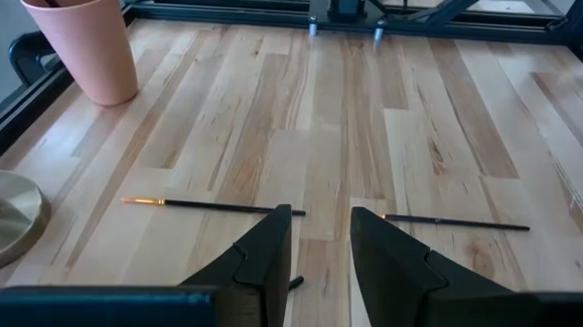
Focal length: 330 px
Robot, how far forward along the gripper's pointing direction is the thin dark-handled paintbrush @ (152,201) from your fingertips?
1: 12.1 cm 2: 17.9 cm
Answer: 2
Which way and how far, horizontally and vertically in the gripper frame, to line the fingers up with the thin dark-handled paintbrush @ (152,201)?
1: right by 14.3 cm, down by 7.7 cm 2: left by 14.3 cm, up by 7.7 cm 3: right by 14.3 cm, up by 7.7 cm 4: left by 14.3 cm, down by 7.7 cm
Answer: 4
